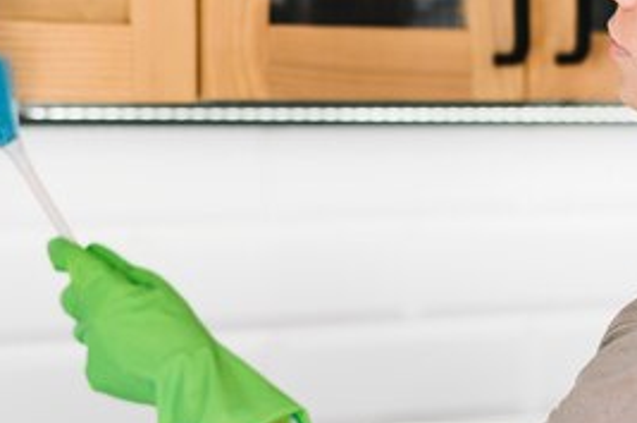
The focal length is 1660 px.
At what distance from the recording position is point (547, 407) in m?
1.84

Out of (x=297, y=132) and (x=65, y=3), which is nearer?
(x=65, y=3)

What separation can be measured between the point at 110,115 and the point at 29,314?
20cm

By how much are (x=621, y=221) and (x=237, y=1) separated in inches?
25.4

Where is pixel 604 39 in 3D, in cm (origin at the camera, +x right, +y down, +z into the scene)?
(27, -16, 156)

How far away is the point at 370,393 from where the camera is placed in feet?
5.73

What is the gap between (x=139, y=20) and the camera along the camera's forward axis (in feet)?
4.54

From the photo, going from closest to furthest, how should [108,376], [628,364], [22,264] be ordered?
[628,364] → [108,376] → [22,264]

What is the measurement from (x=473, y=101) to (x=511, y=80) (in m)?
0.04

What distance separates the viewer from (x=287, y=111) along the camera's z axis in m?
1.66

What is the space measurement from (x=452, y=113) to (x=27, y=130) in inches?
17.6

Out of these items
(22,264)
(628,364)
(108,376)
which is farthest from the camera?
(22,264)

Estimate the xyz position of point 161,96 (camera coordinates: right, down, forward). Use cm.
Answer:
(-13, -10, 140)

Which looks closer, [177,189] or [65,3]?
[65,3]

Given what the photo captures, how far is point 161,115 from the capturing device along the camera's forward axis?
161cm

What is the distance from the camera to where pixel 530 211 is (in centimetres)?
182

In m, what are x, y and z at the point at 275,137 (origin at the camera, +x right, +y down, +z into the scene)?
(-0.04, -0.08, 1.69)

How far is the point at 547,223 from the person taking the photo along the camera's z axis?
6.02ft

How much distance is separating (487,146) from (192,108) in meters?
0.36

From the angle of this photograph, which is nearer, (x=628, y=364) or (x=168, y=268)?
(x=628, y=364)

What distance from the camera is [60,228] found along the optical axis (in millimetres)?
1311

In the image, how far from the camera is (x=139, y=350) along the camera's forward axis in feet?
4.08

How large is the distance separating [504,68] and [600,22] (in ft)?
0.42
